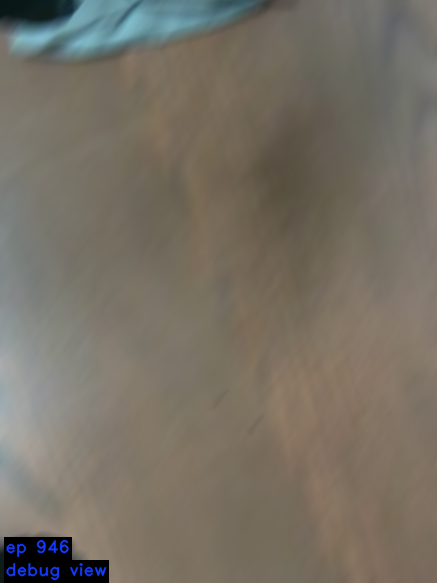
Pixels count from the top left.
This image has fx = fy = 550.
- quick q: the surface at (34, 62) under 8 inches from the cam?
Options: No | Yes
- No
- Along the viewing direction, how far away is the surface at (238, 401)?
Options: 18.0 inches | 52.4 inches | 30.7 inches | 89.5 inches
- 18.0 inches
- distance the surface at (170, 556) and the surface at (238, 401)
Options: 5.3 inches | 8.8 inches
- 5.3 inches
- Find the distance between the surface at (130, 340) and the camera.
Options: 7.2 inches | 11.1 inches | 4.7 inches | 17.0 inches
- 17.0 inches
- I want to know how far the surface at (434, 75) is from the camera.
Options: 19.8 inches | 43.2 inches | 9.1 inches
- 19.8 inches
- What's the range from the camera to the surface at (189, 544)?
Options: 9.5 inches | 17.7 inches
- 17.7 inches
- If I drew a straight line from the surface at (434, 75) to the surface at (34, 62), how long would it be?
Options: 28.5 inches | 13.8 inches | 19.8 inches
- 13.8 inches
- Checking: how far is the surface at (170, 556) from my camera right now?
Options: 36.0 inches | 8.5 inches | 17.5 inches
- 17.5 inches
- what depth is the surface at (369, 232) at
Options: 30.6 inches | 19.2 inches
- 19.2 inches
